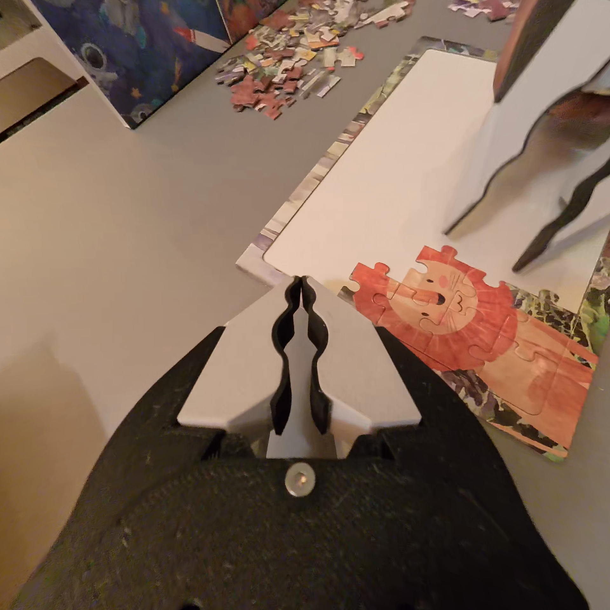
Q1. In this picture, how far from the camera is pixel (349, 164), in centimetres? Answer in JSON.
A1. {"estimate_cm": 20.8}

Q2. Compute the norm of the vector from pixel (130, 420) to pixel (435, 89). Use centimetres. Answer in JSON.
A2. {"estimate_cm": 31.7}

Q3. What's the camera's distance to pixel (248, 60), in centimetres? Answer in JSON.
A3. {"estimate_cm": 26.3}

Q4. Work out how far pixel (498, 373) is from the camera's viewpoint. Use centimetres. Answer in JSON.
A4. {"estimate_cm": 14.4}

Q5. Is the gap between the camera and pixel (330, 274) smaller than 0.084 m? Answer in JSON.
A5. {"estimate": false}

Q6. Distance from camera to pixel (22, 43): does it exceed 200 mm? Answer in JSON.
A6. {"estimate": true}

